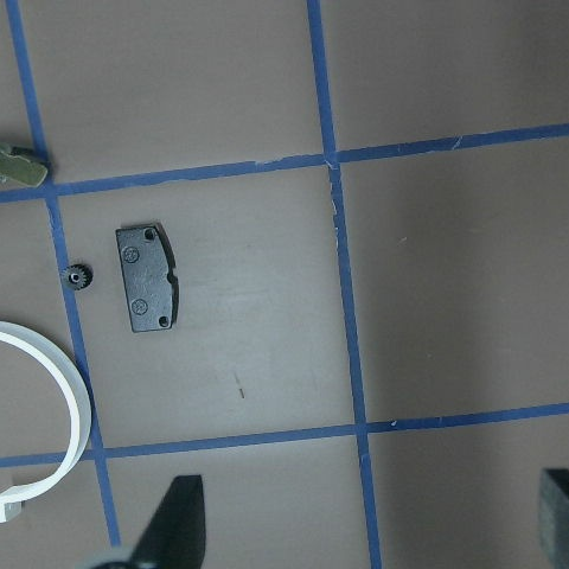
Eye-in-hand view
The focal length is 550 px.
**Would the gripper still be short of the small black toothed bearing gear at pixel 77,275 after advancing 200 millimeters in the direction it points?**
yes

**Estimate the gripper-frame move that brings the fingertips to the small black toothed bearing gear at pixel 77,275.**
The fingertips will meet the small black toothed bearing gear at pixel 77,275 after a gripper-frame move of 0.224 meters to the left, 0.032 meters up and 0.309 meters forward.

